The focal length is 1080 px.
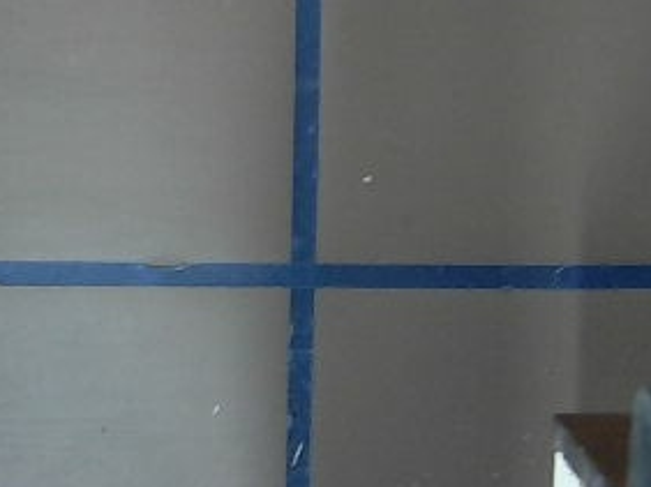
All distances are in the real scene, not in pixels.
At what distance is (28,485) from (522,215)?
0.225 m

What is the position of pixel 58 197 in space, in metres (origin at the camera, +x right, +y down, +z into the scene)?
(-0.104, -0.018, 0.414)

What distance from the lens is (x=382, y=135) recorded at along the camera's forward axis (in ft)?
1.360

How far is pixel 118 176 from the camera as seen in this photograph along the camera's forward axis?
41.3cm

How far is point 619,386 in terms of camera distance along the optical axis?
0.442 meters

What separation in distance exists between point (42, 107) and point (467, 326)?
18.6 centimetres

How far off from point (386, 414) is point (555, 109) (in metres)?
0.136

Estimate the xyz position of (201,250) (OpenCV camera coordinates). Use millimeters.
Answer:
(-48, 3, 422)

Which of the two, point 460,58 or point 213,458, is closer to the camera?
point 460,58

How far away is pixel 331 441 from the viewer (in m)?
0.442

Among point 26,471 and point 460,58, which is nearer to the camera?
point 460,58

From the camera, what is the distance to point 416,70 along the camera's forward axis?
409 mm

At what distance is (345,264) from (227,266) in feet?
0.151

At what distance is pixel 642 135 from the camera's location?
0.419 meters

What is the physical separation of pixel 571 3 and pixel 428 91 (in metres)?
0.062

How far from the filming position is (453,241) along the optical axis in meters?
0.425

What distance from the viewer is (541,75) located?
0.412 metres

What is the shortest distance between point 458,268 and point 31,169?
170mm

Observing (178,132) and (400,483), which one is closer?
(178,132)

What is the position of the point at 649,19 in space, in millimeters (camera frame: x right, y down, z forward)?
(121, -84, 410)

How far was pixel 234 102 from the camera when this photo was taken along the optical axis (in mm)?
409
